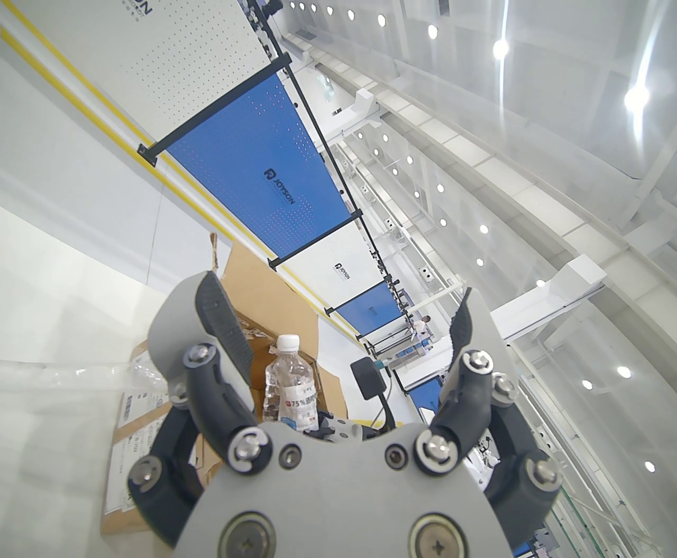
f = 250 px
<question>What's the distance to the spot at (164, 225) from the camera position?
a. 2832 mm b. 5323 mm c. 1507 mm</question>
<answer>c</answer>
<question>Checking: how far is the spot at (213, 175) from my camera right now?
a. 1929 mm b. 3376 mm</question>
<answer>a</answer>
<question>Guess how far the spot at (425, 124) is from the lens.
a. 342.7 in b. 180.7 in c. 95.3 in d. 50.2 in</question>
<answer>a</answer>
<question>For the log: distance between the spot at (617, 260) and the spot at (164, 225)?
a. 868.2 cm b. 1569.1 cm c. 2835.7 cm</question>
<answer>a</answer>
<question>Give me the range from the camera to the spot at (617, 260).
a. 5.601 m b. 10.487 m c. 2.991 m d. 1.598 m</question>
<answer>a</answer>
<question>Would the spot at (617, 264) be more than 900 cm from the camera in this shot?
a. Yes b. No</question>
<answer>b</answer>
